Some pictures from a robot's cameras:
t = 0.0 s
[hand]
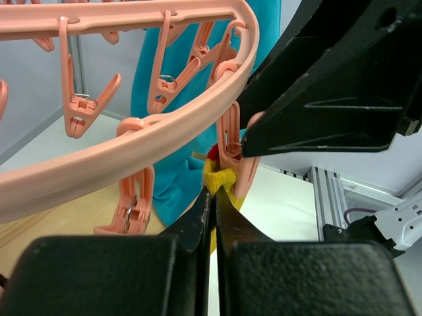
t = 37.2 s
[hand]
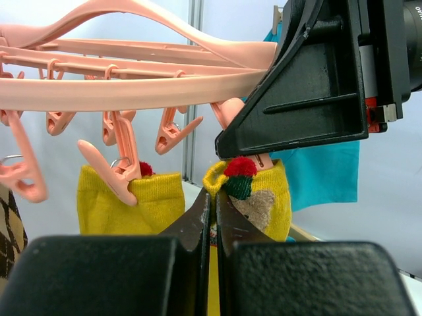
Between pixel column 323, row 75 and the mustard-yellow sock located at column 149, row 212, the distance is 13.3 centimetres.
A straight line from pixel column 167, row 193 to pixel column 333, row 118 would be 11.6 centimetres long.
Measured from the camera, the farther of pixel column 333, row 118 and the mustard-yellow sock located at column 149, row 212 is the mustard-yellow sock located at column 149, row 212.
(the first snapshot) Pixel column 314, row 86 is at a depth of 11.4 centimetres.
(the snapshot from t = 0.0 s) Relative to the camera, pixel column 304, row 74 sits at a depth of 11.9 centimetres.
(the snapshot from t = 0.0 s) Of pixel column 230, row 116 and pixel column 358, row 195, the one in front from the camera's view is pixel column 230, row 116.
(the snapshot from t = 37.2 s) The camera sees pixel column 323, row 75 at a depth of 13.8 centimetres.
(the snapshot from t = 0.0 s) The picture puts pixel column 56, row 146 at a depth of 60.0 centimetres.
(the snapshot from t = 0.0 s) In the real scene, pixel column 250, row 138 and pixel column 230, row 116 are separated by 2.1 centimetres, point to point.
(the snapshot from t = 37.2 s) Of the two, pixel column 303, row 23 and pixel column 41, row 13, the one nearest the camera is pixel column 303, row 23.
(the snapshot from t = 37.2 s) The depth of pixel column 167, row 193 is 18.2 centimetres.
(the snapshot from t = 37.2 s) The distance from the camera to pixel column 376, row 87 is 13.5 centimetres.
